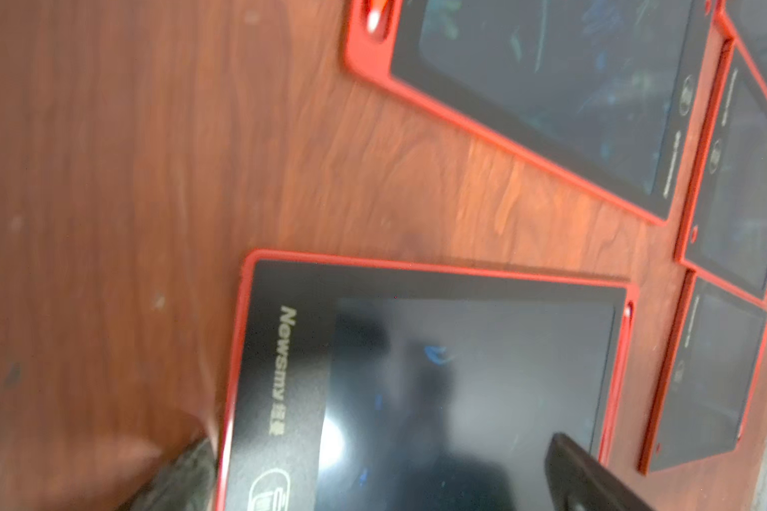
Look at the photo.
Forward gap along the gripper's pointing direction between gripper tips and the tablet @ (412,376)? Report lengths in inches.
1.2
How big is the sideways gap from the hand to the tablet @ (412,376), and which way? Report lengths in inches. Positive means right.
0.4
